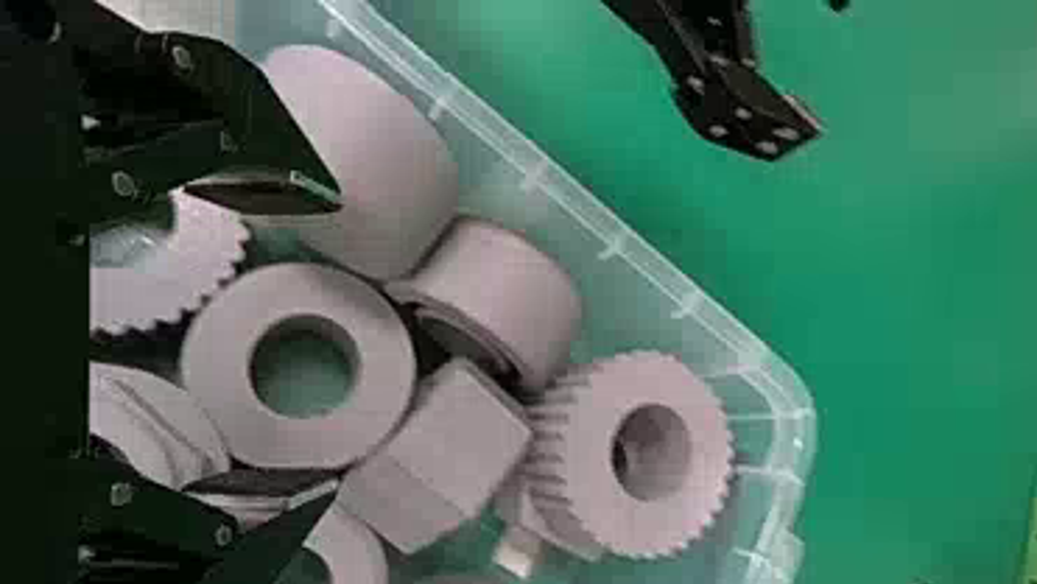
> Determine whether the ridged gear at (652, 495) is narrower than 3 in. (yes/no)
no
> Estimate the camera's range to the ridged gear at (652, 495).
31.8 cm
